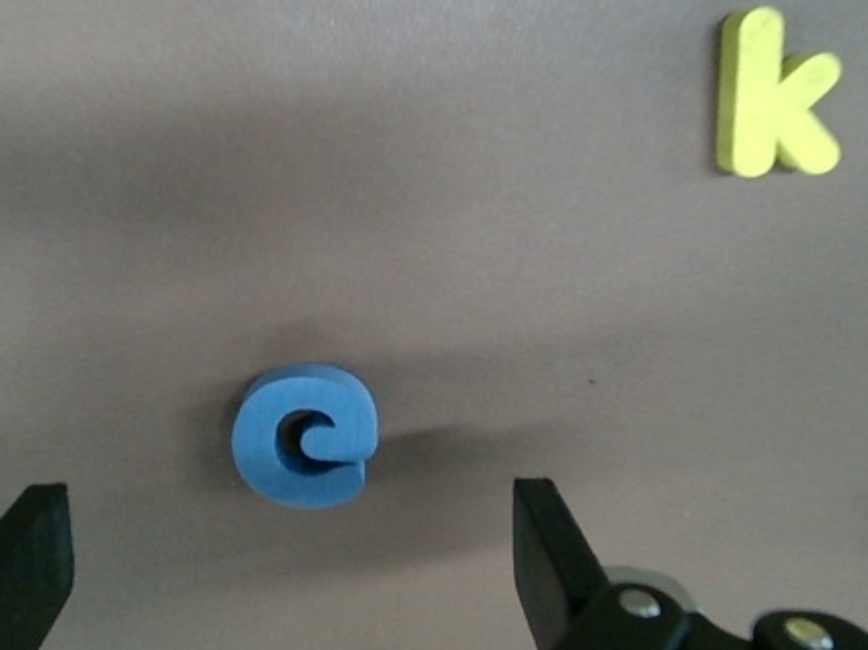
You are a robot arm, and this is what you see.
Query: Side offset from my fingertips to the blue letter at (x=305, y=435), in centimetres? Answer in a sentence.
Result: Lining my fingers up with the blue letter at (x=305, y=435) takes a sideways move of 0.3 cm right.
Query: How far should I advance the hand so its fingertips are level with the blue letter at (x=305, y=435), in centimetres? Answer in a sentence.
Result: The gripper's remaining advance to be level with the blue letter at (x=305, y=435) is 0.5 cm.
